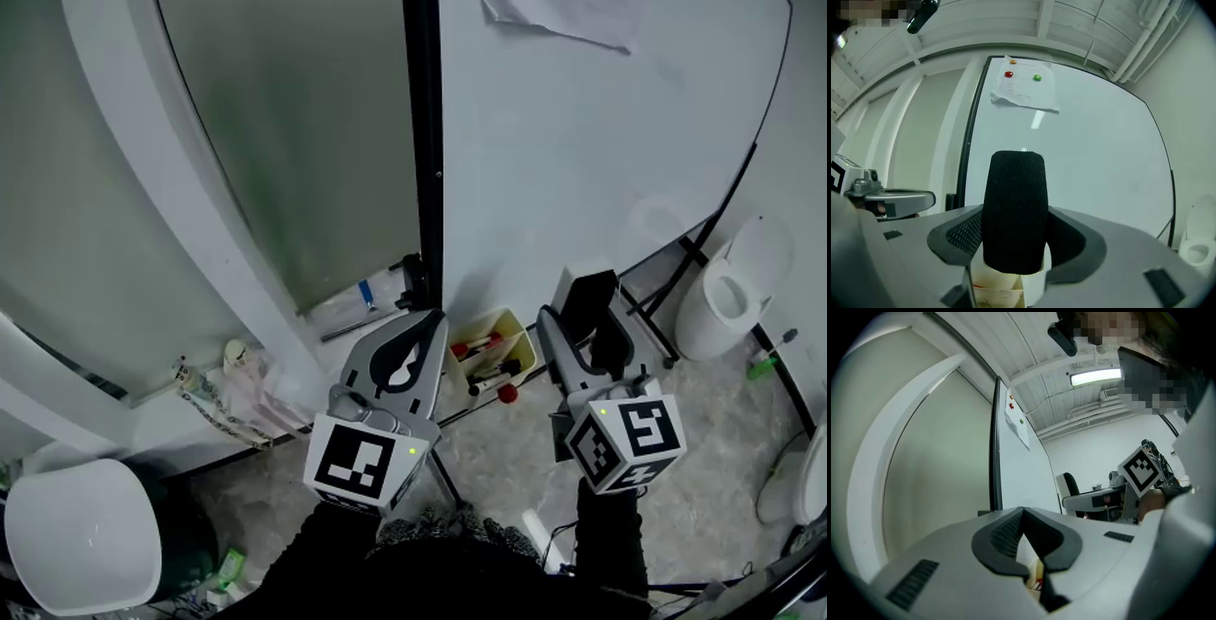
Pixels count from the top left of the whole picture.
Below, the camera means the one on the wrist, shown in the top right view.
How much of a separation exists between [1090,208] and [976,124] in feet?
1.15

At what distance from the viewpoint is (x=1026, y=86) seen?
30.6cm

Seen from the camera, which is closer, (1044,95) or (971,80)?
(1044,95)

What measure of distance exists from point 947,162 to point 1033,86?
573 millimetres

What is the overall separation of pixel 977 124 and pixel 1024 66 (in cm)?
32.6

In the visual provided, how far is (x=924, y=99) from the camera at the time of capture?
2.485 ft

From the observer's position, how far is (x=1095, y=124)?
305 mm

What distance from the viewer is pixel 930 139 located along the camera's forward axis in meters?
0.66

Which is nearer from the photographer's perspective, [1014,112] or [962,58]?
[1014,112]

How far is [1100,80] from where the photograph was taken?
1.426 ft

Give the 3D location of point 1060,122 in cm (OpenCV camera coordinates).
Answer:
(10.5, -8.7, 28.0)

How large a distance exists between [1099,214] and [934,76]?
1.89m

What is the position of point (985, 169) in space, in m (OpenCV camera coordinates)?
(-0.080, 0.033, 0.212)

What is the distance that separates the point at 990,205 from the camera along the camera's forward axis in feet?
0.28

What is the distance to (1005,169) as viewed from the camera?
3.87 inches

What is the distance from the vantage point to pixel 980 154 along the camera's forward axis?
21.9 centimetres

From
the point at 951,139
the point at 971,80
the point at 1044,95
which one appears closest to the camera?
the point at 1044,95
